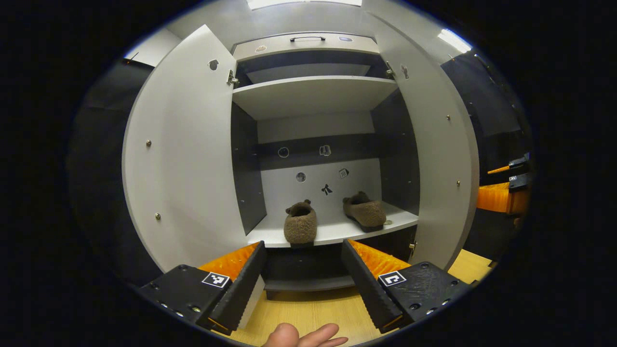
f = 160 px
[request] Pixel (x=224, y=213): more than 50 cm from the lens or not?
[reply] Nope
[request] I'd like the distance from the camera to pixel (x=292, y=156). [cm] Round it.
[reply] 57 cm
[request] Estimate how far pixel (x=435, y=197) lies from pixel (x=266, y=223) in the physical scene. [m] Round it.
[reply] 0.51 m
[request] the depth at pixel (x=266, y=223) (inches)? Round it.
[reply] 19 in
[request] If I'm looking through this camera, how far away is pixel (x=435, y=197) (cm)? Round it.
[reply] 26 cm
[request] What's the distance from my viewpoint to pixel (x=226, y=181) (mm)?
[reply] 341 mm
